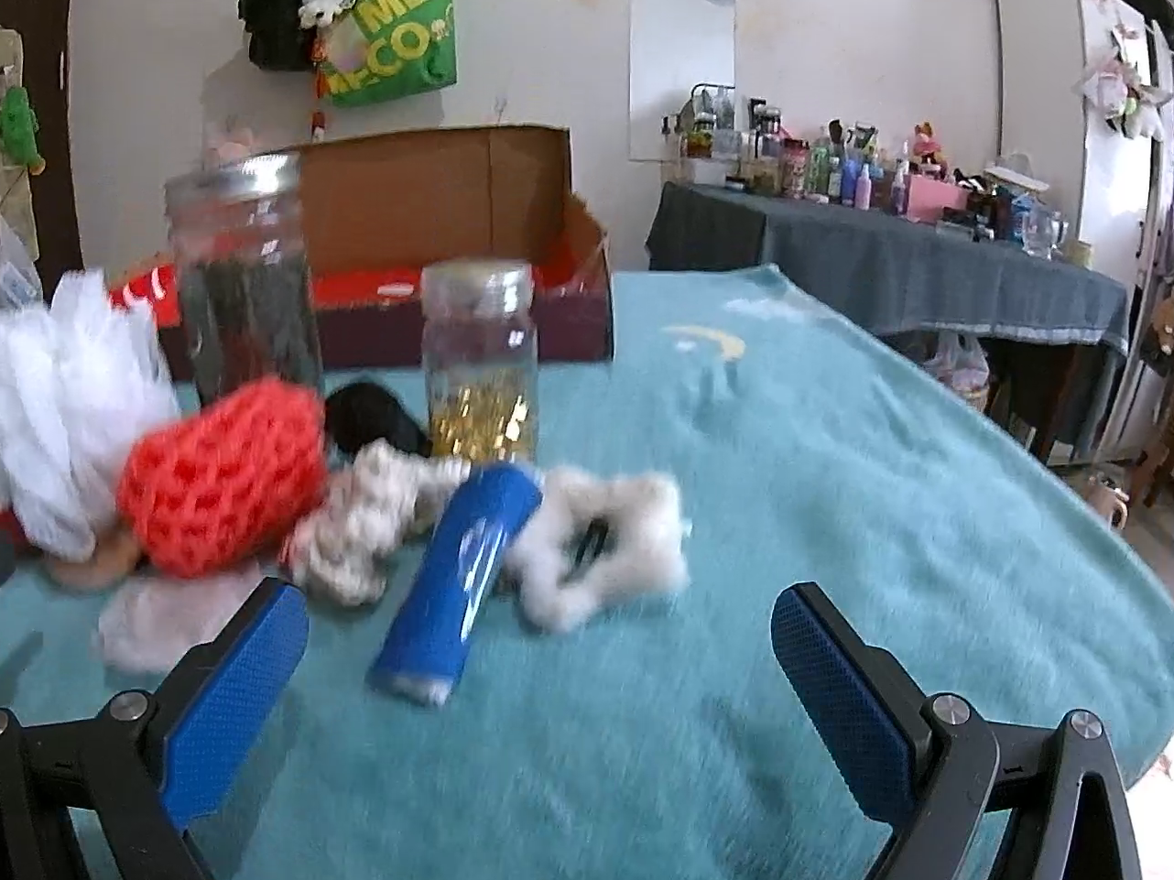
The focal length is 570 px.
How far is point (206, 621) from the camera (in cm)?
13.4
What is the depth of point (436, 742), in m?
0.116
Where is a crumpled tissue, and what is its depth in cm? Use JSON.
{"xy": [167, 620], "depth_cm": 13.3}
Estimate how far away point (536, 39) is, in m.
1.204
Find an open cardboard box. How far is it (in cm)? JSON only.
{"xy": [451, 235], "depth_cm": 52.6}
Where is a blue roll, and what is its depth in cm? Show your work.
Pixel: (464, 579)
Edges: (422, 563), (488, 593)
Apparent span = √((488 - 422)² + (593 - 563)²) = 72 px
Actual span ≈ 1.9 cm
Distance = focal length · actual span / apparent span = 570 · 1.9 / 72 = 15.0 cm
